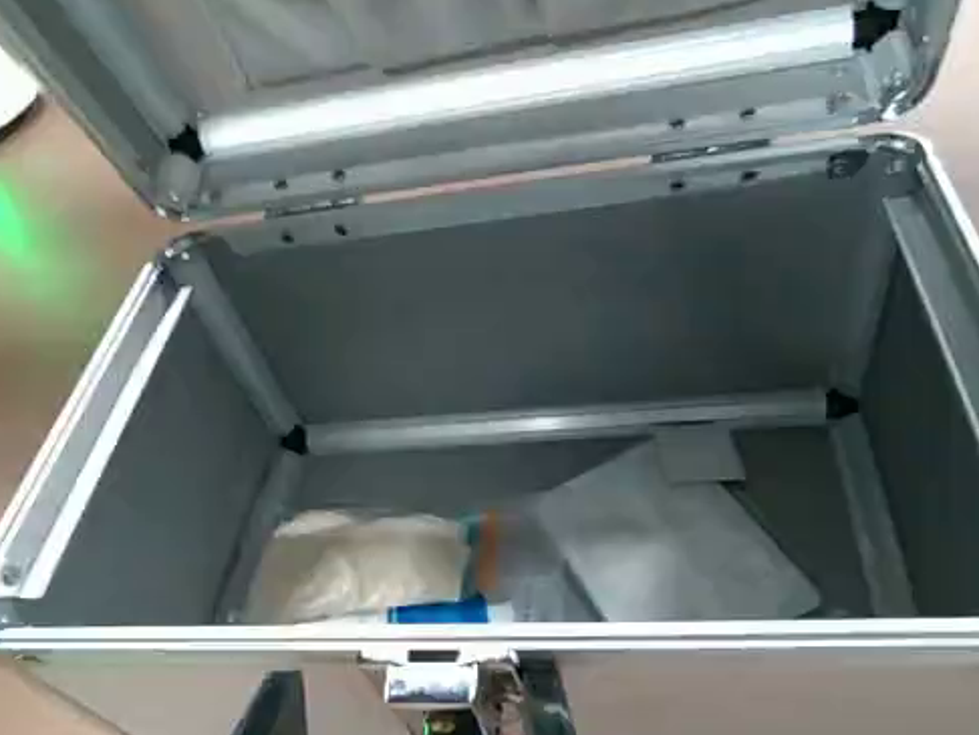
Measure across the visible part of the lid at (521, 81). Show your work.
Physical size ≈ 25.5 cm
Edges: (45, 81), (929, 81)
Size in the image = 929 − 45 = 884 px
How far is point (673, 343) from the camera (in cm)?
29.0
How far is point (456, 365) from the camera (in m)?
0.31
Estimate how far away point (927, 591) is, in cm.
22.4
